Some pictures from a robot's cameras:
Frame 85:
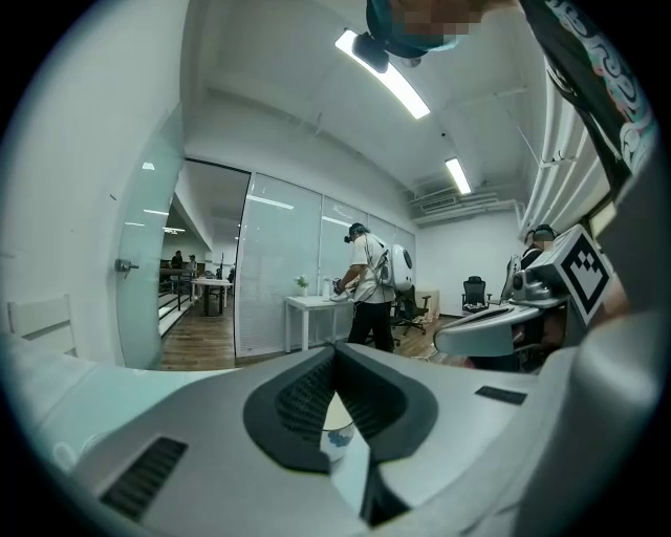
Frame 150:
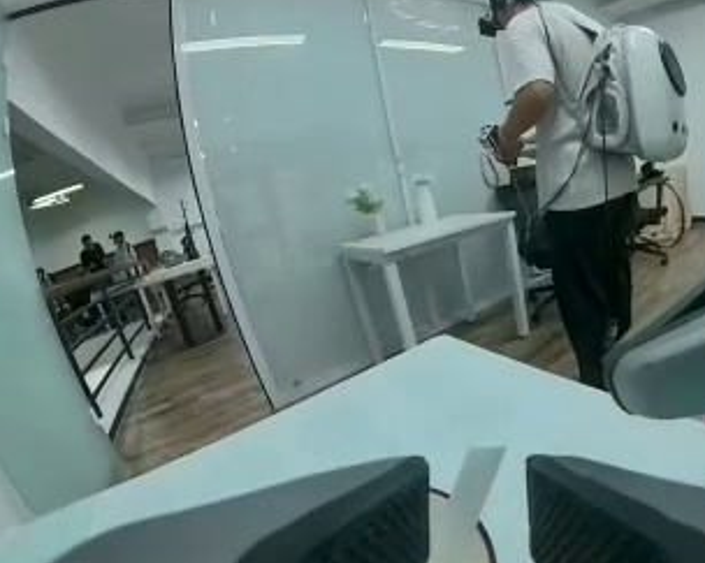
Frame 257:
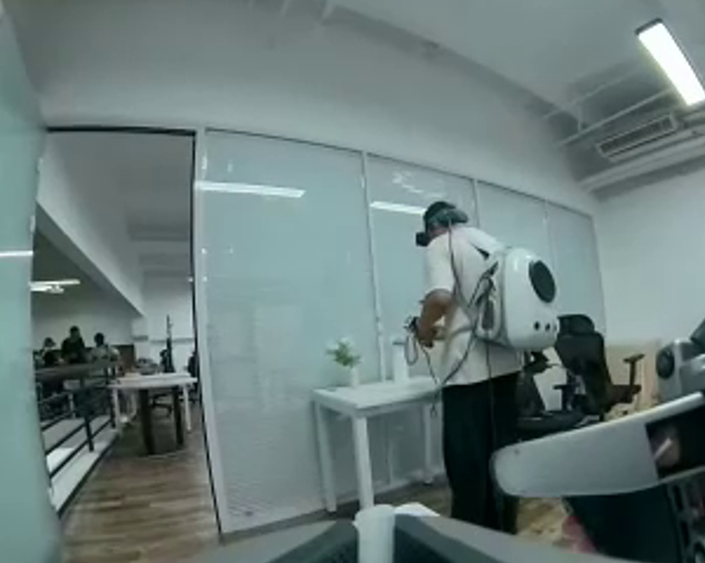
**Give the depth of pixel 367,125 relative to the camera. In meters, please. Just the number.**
2.44

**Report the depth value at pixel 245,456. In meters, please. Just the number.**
1.65

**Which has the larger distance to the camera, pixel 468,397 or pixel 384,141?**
pixel 384,141

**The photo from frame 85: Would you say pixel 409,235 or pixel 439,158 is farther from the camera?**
pixel 409,235

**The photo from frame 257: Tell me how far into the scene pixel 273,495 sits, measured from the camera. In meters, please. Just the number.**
1.66

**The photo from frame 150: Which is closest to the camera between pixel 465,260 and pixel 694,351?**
pixel 694,351

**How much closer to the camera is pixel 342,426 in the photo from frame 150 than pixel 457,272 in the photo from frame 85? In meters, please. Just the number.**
3.22

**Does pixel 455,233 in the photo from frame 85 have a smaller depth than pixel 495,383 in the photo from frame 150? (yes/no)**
no

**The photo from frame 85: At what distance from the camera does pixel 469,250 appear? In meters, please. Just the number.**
3.36

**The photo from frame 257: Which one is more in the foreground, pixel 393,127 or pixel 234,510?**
pixel 234,510

